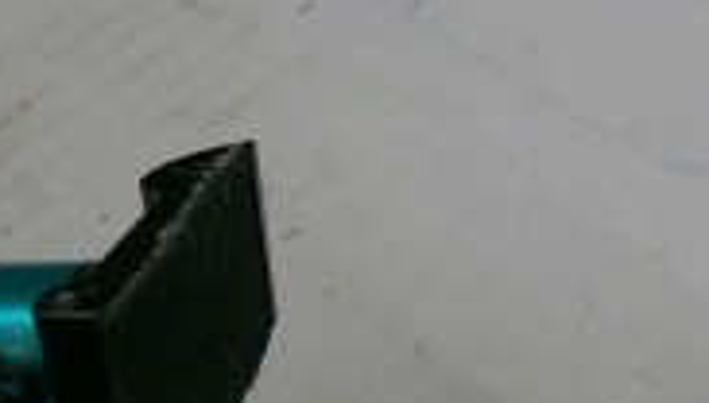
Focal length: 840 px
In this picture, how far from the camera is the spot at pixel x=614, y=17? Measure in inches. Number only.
9.4

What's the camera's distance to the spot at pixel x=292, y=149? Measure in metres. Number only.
0.215

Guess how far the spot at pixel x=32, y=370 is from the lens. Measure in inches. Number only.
3.4

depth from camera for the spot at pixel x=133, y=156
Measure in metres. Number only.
0.218

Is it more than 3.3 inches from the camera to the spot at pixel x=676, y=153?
yep

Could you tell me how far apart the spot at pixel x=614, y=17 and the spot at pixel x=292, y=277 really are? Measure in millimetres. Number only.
123

